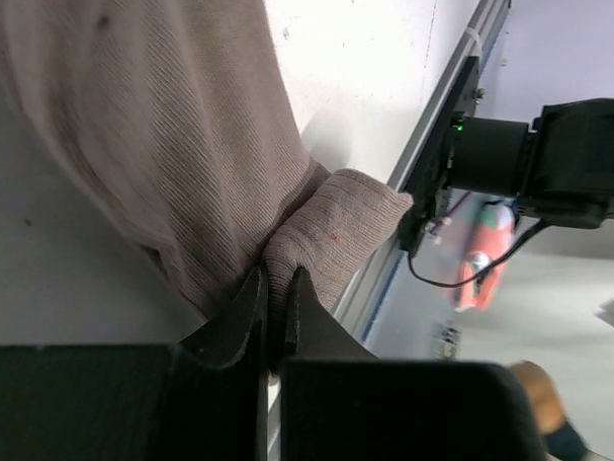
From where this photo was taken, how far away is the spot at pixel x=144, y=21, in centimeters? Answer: 8.4 cm.
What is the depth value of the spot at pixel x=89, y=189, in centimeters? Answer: 8.6 cm, roughly.
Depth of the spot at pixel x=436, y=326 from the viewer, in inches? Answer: Looks like 24.1 in.
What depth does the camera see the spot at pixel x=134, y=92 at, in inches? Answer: 3.4 in or so.
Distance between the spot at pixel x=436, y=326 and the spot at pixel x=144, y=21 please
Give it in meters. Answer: I'd say 0.608 m.
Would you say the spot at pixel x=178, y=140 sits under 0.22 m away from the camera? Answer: yes
